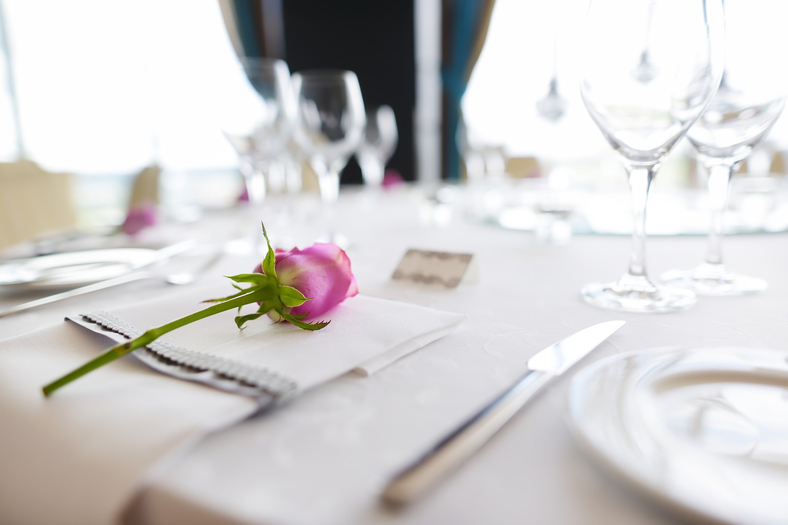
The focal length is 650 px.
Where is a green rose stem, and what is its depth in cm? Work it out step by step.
Pixel: (249, 294)
Edges: (41, 389), (291, 287)
Apparent size = sqrt((291 - 41)^2 + (389 - 287)^2) = 270 px
Actual size ≈ 17.1 cm
Depth = focal length * actual size / apparent size = 650 * 17.1 / 270 = 41.2 cm
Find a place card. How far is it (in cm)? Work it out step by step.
Pixel: (436, 268)
Edges: (396, 267), (477, 272)
Apparent size = sqrt((477 - 396)^2 + (272 - 267)^2) = 81 px
Actual size ≈ 7.9 cm
Depth = focal length * actual size / apparent size = 650 * 7.9 / 81 = 63.4 cm
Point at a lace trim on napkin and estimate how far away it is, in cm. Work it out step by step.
Pixel: (203, 360)
Edges: (81, 315), (294, 393)
Apparent size = sqrt((294 - 81)^2 + (393 - 315)^2) = 227 px
Actual size ≈ 12.9 cm
Depth = focal length * actual size / apparent size = 650 * 12.9 / 227 = 36.9 cm
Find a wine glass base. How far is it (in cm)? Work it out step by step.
Pixel: (637, 297)
Edges: (581, 293), (696, 300)
Apparent size = sqrt((696 - 581)^2 + (300 - 293)^2) = 115 px
Actual size ≈ 9.4 cm
Depth = focal length * actual size / apparent size = 650 * 9.4 / 115 = 53.1 cm
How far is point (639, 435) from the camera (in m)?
0.289
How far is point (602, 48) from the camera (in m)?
0.462
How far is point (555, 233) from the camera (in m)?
0.830
